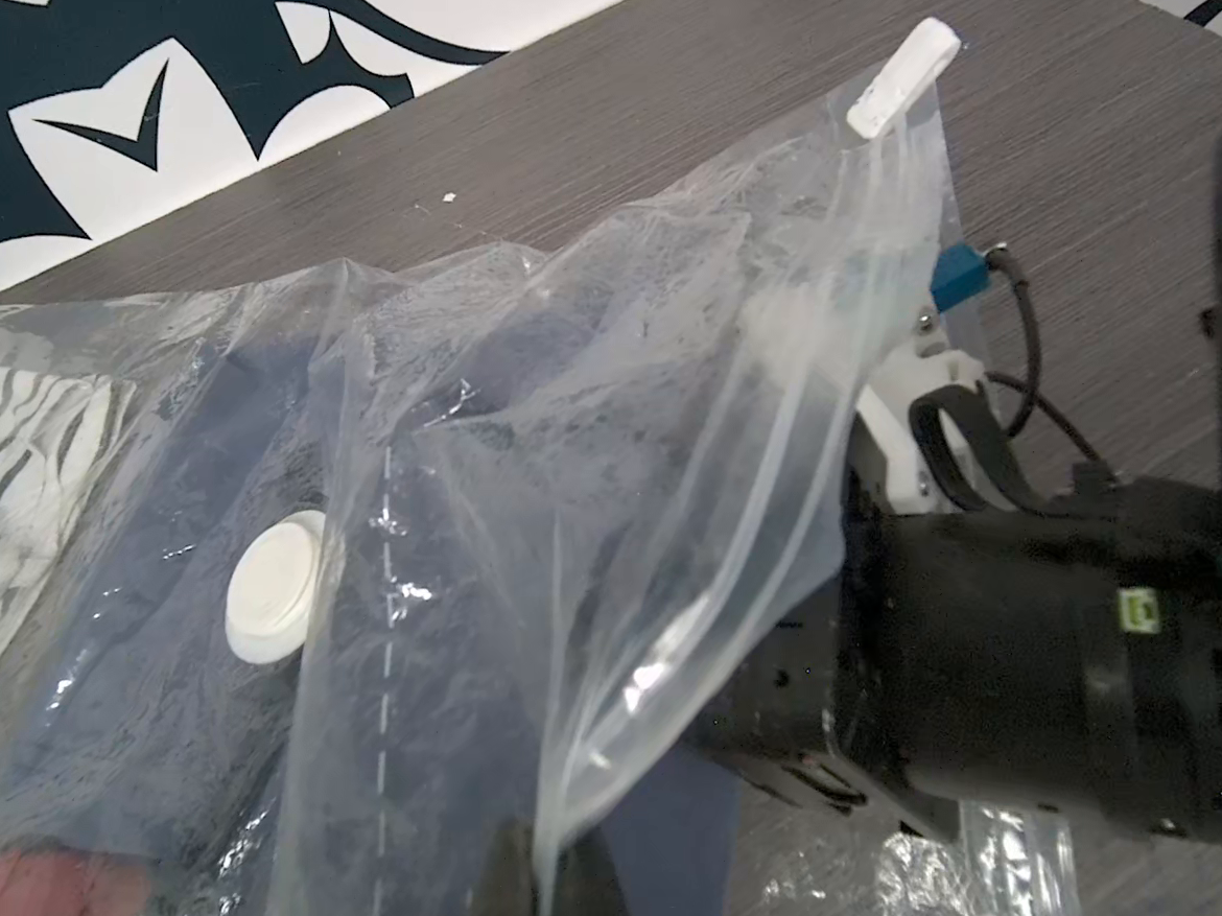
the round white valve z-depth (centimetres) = 24.5
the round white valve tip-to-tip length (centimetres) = 4.8
